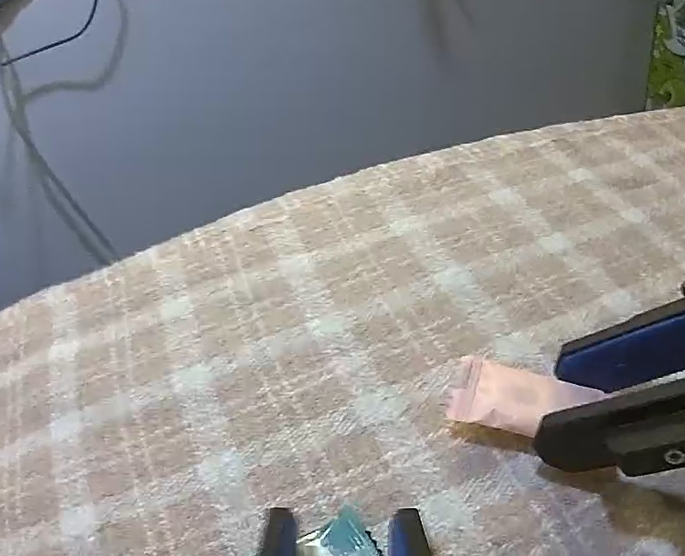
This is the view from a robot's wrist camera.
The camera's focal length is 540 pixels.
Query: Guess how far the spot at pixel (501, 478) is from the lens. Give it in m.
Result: 0.130 m
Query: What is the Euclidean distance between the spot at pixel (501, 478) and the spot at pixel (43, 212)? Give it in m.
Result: 0.612 m
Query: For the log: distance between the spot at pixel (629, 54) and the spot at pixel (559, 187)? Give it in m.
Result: 0.734 m
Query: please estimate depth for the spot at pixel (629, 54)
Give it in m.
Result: 0.759 m
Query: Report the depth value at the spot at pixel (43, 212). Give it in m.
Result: 0.572 m
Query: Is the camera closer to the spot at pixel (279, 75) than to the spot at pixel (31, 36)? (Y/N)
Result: N
